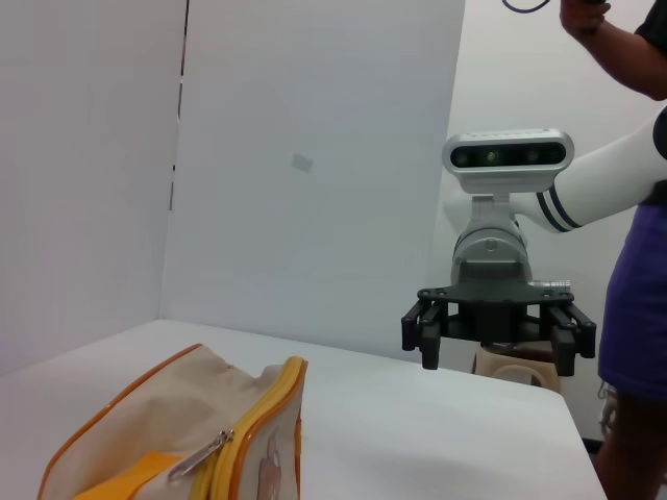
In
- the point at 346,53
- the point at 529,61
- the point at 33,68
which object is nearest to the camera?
the point at 33,68

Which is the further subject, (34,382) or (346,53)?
(346,53)

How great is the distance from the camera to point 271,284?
923mm

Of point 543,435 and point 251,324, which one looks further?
point 251,324

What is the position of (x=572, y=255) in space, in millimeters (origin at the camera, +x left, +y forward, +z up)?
(-868, 2256, -10)

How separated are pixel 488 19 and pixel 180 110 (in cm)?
157.4

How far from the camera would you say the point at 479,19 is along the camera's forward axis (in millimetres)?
2160

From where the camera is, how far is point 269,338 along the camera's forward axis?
0.911 metres

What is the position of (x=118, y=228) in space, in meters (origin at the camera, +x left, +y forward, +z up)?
(0.267, 0.819, 0.031)

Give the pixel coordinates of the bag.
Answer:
(178, 418)

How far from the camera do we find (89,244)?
76.9 cm

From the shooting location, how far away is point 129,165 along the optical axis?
2.677ft

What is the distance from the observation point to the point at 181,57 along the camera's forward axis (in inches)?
35.01

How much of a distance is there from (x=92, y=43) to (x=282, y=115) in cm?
26.5

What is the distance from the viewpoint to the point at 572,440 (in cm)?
66.5

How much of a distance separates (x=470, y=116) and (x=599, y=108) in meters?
0.418

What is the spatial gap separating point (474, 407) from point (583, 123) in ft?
5.576

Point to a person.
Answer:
(638, 314)

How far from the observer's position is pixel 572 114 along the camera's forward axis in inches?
84.84
